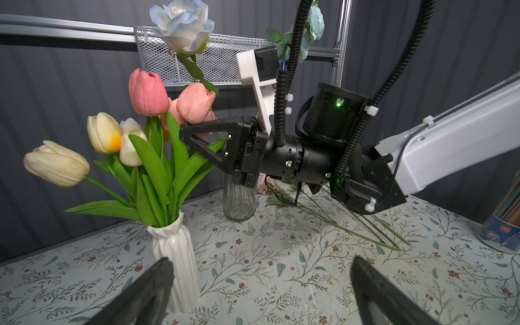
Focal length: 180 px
Is the right half of the image free of the white vase?
Answer: yes
Is less or more of the white vase found on the photo's right half than on its left half?
Answer: less
